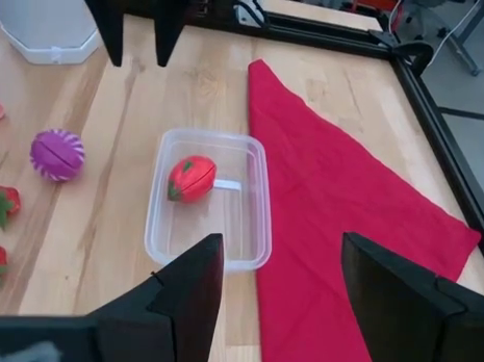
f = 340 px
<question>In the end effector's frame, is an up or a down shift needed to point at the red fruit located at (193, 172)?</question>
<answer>down</answer>
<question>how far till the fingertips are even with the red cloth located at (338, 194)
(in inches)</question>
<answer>12.9 in</answer>
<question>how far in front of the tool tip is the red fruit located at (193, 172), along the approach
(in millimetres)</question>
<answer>256 mm</answer>
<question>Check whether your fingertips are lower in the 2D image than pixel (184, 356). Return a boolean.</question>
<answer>false</answer>
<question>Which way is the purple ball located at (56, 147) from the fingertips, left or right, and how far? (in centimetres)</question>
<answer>21.8 cm left</answer>
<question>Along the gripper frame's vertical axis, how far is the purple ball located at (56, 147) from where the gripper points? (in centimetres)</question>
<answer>2.7 cm down</answer>
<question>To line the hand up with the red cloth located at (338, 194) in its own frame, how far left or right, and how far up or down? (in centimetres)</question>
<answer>11.0 cm right, then 10.9 cm down</answer>
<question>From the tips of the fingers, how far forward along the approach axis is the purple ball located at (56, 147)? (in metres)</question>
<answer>0.255 m</answer>
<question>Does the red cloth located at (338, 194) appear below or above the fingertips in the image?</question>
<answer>above</answer>
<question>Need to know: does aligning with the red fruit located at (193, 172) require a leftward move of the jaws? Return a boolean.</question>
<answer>true</answer>
